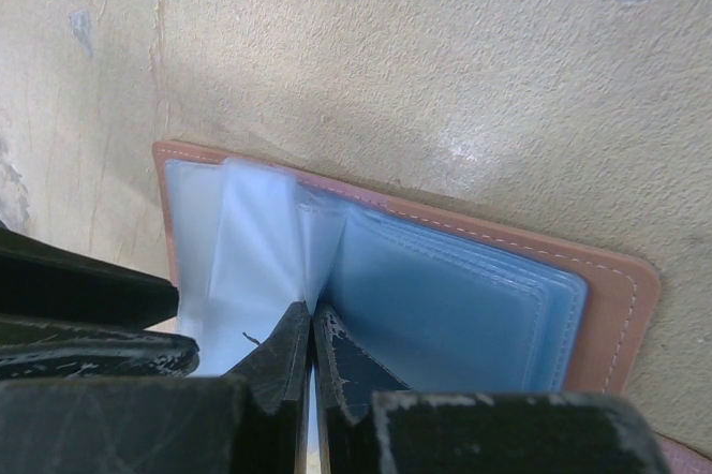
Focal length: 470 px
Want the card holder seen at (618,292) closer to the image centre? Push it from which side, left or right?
right
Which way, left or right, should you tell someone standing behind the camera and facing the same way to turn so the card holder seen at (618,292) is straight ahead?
right
